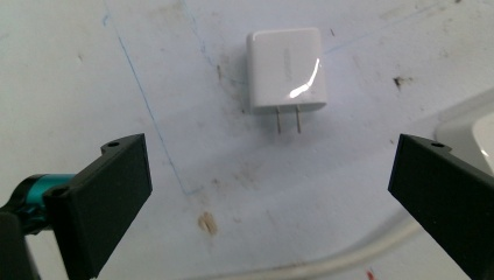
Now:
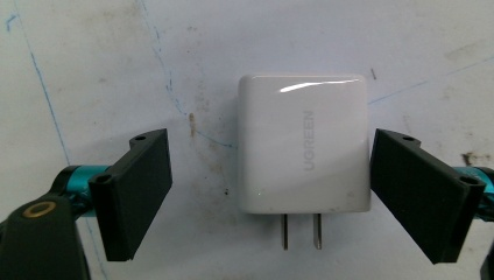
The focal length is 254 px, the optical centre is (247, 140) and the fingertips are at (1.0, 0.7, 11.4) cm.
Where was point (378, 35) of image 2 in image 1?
[333, 7]
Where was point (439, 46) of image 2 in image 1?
[375, 10]
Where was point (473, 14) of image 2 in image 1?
out of view
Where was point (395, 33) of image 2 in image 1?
[345, 5]
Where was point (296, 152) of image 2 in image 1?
[280, 71]
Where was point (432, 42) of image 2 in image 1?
[370, 9]
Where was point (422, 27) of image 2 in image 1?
[362, 0]
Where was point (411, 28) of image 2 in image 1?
[355, 1]
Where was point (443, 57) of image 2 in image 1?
[378, 18]
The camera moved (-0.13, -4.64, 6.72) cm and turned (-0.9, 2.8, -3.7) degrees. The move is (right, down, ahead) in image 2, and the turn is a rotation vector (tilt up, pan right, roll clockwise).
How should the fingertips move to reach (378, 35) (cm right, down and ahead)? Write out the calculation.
In image 1: (333, 7)
Lens distortion: small
Corrected for the turn = (333, 7) rotated by (0.9, -2.8, 3.7) degrees = (328, 9)
Parallax in x = 328 - 378 = -50 px
Pixels from centre = 328 - 247 = 81 px
Depth = (focal length × move right - pixels from centre × move ahead) / parallax = (254 × (-0.13) - 81 × 6.72) / (-50) = (-33.02 - 544.32) / (-50) = -577.34 / (-50) = 11.5 cm
Right of the camera = (x - centre x) × depth / focal length = (378 - 247) × 11.5 / 254 = 5.9 cm
Down from the camera = (y - centre y) × depth / focal length = (35 - 140) × 11.5 / 254 = -4.8 cm
From the fingertips = (right, down, depth) - fingertips = (5.9, -4.8, 11.5) - (1.0, 0.7, 11.4) = (4.9, -5.5, 0.1) cm
Is that point where the fingertips would close? no
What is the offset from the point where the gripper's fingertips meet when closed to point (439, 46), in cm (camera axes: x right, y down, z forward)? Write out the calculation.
In image 1: (375, 10)
Lens distortion: small
Corrected for the turn = (375, 10) rotated by (0.9, -2.8, 3.7) degrees = (369, 16)
Parallax in x = 369 - 439 = -70 px
Pixels from centre = 369 - 247 = 122 px
Depth = (focal length × move right - pixels from centre × move ahead) / parallax = (254 × (-0.13) - 122 × 6.72) / (-70) = (-33.02 - 819.84) / (-70) = -852.86 / (-70) = 12.2 cm
Right of the camera ≈ 9.4 cm
Down from the camera ≈ -4.6 cm
From the fingertips = (right, down, depth) - fingertips = (9.4, -4.6, 12.2) - (1.0, 0.7, 11.4) = (8.4, -5.3, 0.8) cm
Is that point where the fingertips would close? no
